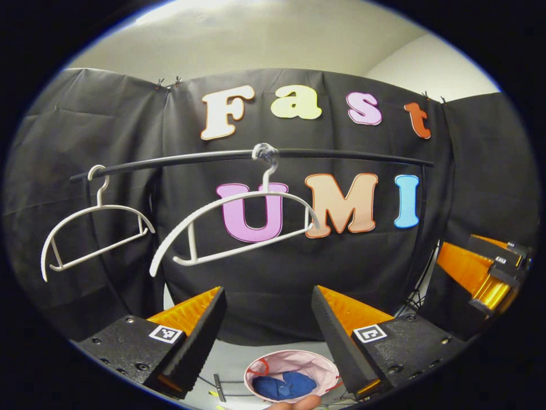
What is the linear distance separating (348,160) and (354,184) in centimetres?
10.7

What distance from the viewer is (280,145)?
25.33 inches

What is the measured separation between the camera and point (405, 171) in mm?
636

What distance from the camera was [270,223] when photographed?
2.220ft

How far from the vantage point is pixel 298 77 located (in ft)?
2.029

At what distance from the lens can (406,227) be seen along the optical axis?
61.4 centimetres

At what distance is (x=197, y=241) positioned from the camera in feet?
2.238

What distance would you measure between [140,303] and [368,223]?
109.7cm

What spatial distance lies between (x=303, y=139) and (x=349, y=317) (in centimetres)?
66.8

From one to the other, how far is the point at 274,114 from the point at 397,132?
577 millimetres

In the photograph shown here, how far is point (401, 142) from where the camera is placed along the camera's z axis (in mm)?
646

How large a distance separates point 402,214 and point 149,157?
112.9 centimetres

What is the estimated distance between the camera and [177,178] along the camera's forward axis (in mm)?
662

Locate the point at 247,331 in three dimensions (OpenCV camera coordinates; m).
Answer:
(-0.136, 0.785, 0.768)

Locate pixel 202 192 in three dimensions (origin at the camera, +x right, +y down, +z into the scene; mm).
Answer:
(-274, -58, 671)

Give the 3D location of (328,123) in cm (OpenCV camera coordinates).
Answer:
(22.1, -37.0, 63.5)

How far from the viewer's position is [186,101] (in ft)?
2.105

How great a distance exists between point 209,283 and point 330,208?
24.64 inches
